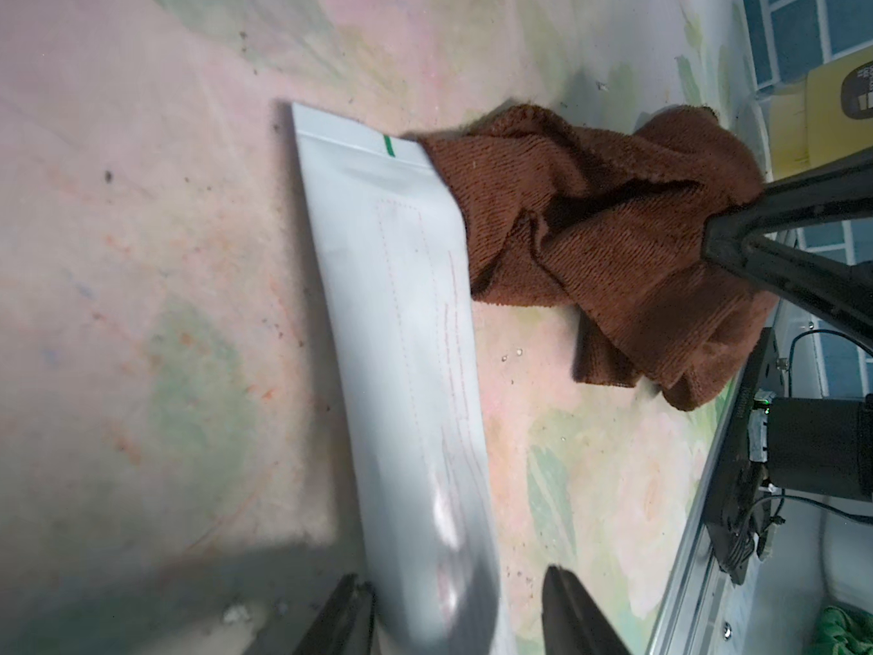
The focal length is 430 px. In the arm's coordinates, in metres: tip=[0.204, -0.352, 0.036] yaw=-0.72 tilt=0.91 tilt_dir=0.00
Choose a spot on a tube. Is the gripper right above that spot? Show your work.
Tube: pixel (408, 331)
Spot straight below the gripper: (436, 563)
Error right in the image ≈ -0.003 m
Error up in the image ≈ 0.051 m
Image right, in the arm's axes = (cos(yaw), sin(yaw)) = (cos(-0.72), sin(-0.72)) = (0.752, -0.659)
Image up, in the arm's axes = (-sin(yaw), cos(yaw)) = (0.659, 0.752)
Move = error right · image right + error up · image up = -0.003 · (0.752, -0.659) + 0.051 · (0.659, 0.752) = (0.031, 0.040) m
Target = tip + move = (0.204, -0.352) + (0.031, 0.040) = (0.235, -0.312) m
Length of the move = √(0.031² + 0.040²) = 0.051 m
Lined up (within 0.02 m)? 0.051 ≥ 0.02, so no
